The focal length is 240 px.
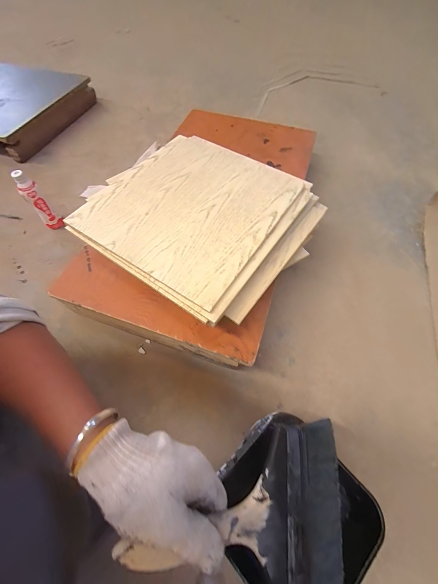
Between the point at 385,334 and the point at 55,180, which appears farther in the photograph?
the point at 55,180

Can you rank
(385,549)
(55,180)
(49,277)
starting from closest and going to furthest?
(385,549), (49,277), (55,180)

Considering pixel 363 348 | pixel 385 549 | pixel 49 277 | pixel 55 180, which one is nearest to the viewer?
pixel 385 549

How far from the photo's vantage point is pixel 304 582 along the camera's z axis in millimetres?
234

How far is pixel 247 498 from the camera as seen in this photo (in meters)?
0.241

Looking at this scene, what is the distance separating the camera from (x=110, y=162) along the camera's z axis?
3.446 ft

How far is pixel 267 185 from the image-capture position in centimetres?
66.9

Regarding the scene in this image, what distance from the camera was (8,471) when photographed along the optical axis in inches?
9.24

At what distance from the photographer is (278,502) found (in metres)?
0.243

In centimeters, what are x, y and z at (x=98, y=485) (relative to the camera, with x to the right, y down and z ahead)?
(-9.9, 15.8, 19.7)

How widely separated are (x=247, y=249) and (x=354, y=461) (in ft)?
1.744

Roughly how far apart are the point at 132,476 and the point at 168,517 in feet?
0.135

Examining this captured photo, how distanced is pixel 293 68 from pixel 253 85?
28.1 centimetres

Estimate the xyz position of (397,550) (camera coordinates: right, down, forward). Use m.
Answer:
(0.339, 0.492, 0.458)

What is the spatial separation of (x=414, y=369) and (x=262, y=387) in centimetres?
38.6

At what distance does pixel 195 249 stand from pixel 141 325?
22.4cm

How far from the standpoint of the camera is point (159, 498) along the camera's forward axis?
0.192 m

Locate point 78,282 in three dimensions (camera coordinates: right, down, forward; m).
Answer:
(-0.376, -0.026, 0.645)

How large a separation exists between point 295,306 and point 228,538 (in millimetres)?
576

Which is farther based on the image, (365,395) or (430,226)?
(430,226)

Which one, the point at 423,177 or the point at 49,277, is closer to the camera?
the point at 49,277

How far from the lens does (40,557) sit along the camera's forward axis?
0.212 meters

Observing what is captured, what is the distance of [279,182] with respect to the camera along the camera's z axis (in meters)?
0.676
